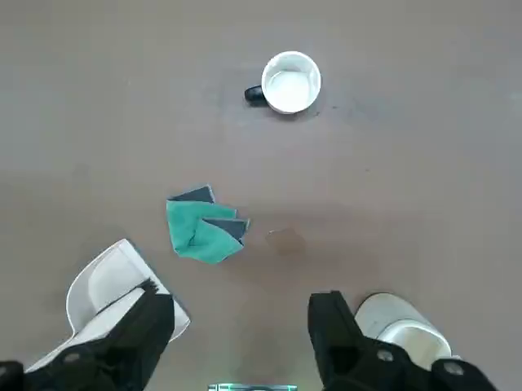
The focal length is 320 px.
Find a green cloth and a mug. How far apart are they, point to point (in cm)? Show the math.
Green cloth: pixel (196, 239), depth ≈ 62.2 cm
Mug: pixel (290, 79), depth ≈ 57.7 cm
Gap in the image plane ≈ 35.1 cm
Depth gap = 62.2 − 57.7 = 4.5 cm
Distance = √(gap in the image plane² + depth gap²) = √(35.1² + 4.5²) = 35.4 cm
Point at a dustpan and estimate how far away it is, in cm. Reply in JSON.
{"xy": [118, 269], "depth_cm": 64.5}
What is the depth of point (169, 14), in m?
0.566
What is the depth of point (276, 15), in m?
0.566
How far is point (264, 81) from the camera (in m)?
0.507
